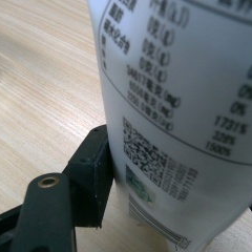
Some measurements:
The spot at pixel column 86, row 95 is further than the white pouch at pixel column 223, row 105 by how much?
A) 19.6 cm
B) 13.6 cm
B)
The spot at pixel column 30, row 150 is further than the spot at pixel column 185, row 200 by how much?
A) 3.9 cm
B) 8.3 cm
B)
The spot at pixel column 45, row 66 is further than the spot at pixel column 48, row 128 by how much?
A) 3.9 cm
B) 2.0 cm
A)
